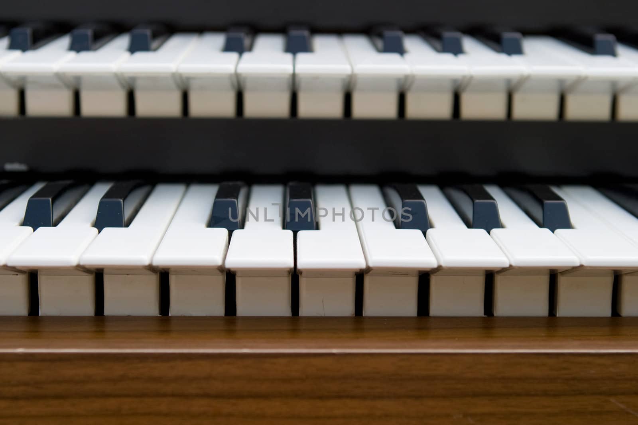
Query: What's the depth of the ivory-colored white key at pixel <195, 256> in this frame?
Result: approx. 34.5cm
Query: What's the depth of the white key at pixel <133, 255> in this frame?
Result: approx. 34.4cm
Query: What's the depth of the black key at pixel <542, 205> in this frame?
Result: approx. 38.4cm
Query: What's the depth of point <153, 353> in this frame?
Result: approx. 34.6cm
Query: What's the depth of point <222, 327> in this frame?
Result: approx. 36.1cm
Query: What's the depth of point <46, 206> in this frame?
Result: approx. 37.6cm
